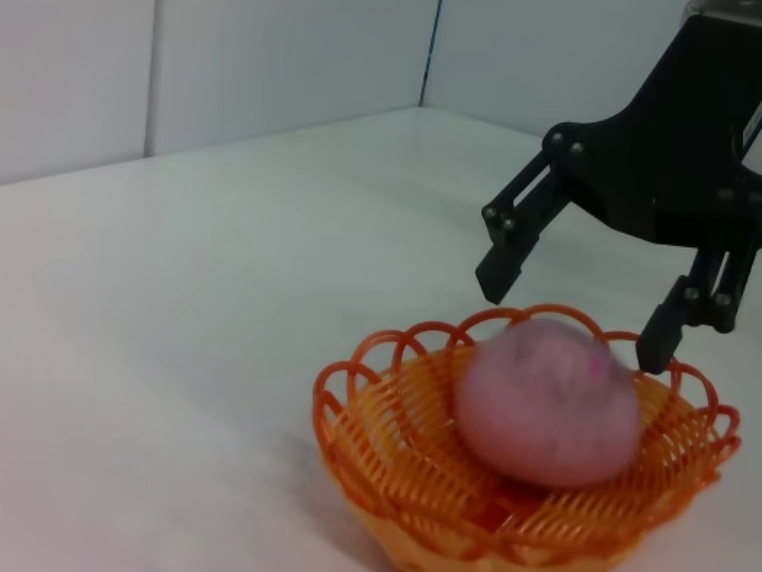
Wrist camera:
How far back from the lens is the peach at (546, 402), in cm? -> 27.8 centimetres
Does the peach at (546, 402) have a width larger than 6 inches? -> no
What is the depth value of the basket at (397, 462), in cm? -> 28.6 centimetres
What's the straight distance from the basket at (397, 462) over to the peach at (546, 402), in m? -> 0.051 metres
